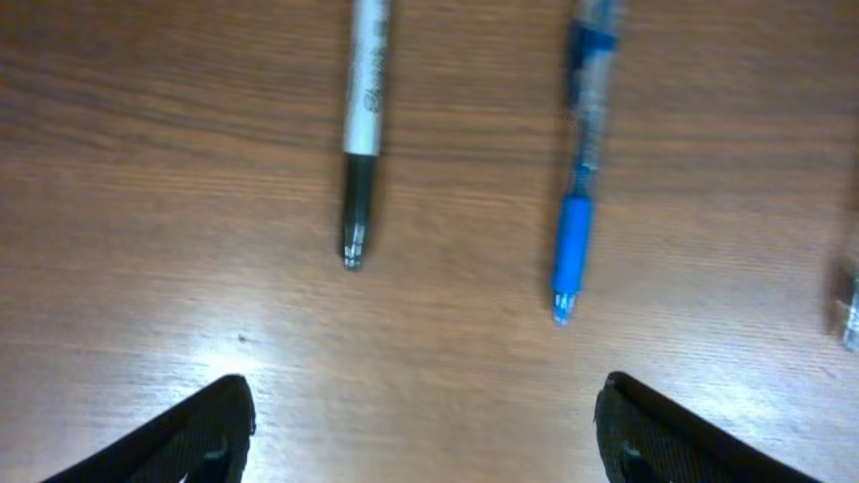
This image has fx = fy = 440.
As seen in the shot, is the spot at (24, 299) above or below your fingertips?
Above
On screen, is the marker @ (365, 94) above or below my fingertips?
Above
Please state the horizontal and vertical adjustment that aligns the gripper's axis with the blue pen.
Right 6.3 centimetres, up 7.3 centimetres
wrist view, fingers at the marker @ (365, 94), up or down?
Up
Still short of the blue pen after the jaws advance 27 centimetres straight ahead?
No
